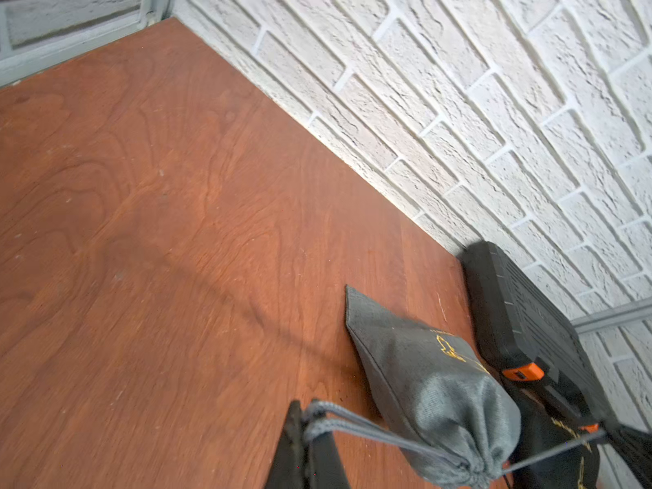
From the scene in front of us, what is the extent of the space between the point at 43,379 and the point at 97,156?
17.8 centimetres

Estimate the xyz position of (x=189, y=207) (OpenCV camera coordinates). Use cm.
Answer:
(-14.1, -3.6, 27.4)

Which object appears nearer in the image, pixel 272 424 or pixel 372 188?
pixel 272 424

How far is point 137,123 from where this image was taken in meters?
0.281

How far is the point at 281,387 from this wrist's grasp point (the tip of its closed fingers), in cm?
17.4

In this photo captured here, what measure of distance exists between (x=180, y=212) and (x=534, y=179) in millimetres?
651

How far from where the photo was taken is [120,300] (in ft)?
0.649

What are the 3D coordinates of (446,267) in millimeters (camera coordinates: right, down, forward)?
(262, 49, 623)

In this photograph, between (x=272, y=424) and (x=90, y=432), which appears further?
(x=272, y=424)

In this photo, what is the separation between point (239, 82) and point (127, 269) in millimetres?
349

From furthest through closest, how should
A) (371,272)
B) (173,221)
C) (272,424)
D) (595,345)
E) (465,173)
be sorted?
1. (595,345)
2. (465,173)
3. (371,272)
4. (173,221)
5. (272,424)

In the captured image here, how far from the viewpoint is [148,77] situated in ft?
1.058

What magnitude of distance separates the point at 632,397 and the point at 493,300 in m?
0.495

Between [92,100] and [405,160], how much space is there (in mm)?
516

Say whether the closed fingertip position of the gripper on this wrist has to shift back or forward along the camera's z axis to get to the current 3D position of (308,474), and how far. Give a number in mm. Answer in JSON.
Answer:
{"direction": "back", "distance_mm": 30}

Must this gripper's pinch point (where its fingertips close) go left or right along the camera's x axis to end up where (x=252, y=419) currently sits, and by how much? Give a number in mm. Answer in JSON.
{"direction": "left", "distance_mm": 55}

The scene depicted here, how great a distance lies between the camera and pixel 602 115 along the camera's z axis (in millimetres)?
494

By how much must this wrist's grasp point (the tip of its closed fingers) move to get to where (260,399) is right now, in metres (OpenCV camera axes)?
(-0.051, 0.073, 0.138)

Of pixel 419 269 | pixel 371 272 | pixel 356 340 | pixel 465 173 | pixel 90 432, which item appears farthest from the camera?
pixel 465 173

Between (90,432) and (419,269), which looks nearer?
(90,432)

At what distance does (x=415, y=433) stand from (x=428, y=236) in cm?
47.1

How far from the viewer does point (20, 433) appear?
138 mm

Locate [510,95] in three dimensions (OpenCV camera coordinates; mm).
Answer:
(311, -237, 496)

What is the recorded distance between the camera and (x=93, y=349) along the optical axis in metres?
0.175

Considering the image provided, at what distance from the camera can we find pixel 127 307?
0.199m

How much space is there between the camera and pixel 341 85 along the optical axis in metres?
0.514

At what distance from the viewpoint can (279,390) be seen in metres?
0.246
